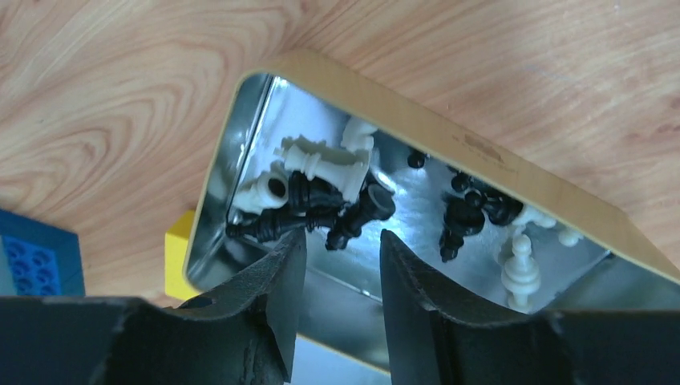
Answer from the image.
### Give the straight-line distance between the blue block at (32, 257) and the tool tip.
The distance separating the blue block at (32, 257) from the fingertips is 21.0 centimetres.

